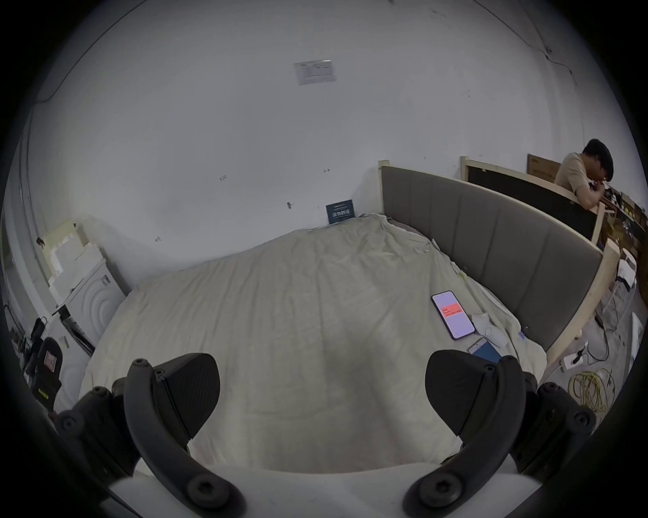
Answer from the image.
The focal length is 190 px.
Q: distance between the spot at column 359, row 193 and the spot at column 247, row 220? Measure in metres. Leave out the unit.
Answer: 0.733
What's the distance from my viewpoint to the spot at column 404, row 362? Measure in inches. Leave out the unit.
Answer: 15.6
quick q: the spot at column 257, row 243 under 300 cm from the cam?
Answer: Yes.
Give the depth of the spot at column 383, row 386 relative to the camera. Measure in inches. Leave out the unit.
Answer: 14.3
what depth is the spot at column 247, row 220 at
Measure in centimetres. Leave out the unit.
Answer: 111.7
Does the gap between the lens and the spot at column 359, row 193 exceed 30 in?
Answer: Yes.
